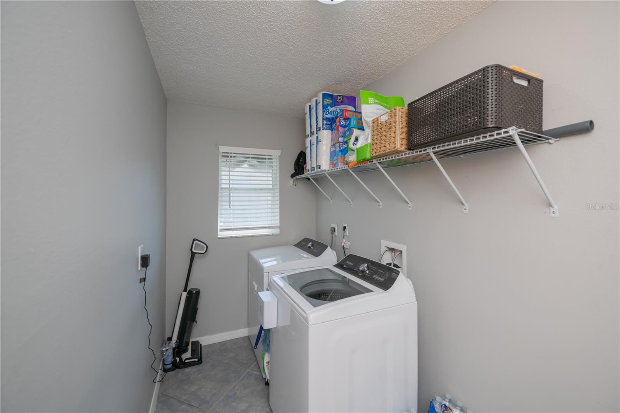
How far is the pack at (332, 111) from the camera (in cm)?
205.2
